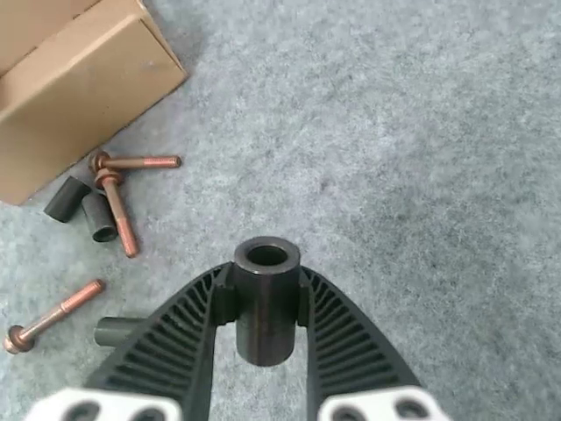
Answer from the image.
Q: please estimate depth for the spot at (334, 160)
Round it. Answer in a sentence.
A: The spot at (334, 160) lies at roughly 26 cm from the camera.
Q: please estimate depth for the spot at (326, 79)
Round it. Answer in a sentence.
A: The spot at (326, 79) lies at roughly 29 cm from the camera.
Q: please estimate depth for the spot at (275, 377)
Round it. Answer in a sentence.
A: The spot at (275, 377) lies at roughly 22 cm from the camera.
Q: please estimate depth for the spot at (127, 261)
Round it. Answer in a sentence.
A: The spot at (127, 261) lies at roughly 28 cm from the camera.
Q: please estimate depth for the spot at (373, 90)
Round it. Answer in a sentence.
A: The spot at (373, 90) lies at roughly 27 cm from the camera.
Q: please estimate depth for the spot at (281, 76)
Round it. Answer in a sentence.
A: The spot at (281, 76) lies at roughly 30 cm from the camera.
